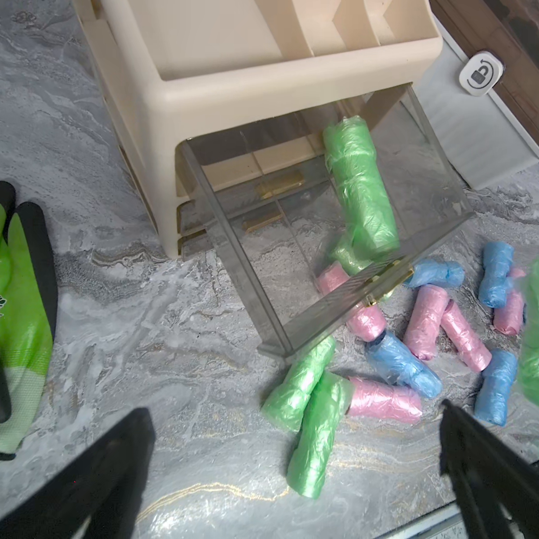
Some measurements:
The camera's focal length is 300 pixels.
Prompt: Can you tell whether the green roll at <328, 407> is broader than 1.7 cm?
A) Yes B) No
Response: A

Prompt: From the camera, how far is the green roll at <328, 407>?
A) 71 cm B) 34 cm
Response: B

